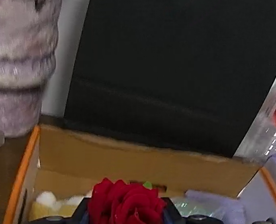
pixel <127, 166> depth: 397 mm
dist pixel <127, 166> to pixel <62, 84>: 189 mm
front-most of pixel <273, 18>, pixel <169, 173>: pixel <273, 18>
